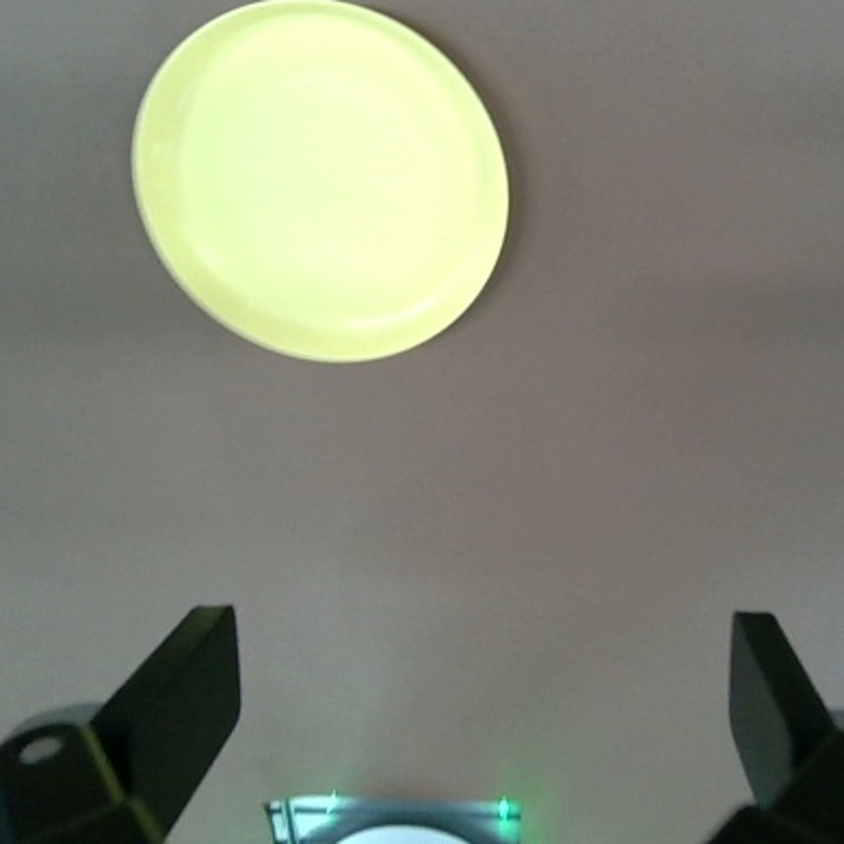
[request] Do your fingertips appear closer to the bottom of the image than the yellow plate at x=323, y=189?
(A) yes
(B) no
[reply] (A) yes
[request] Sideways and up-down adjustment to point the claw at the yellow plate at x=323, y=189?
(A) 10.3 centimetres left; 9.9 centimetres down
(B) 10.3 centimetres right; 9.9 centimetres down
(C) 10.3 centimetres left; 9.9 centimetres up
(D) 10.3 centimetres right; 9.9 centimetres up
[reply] (C) 10.3 centimetres left; 9.9 centimetres up
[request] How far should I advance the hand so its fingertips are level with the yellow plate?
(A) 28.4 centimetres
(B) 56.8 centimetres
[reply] (A) 28.4 centimetres
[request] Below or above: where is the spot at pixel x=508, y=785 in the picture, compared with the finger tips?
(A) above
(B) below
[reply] (B) below
